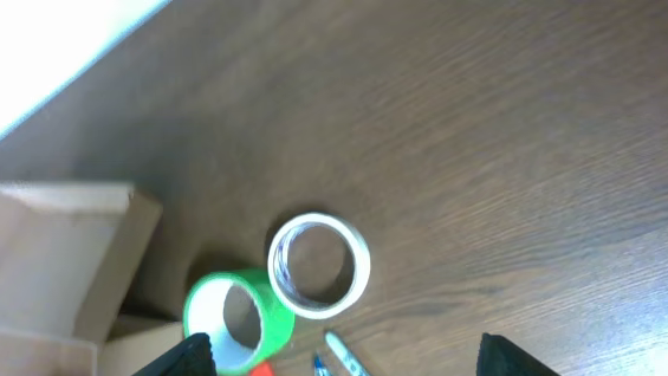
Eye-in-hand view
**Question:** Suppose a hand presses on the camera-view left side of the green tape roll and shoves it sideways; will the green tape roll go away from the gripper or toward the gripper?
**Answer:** toward the gripper

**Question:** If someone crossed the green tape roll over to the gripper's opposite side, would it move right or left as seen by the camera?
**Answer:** right

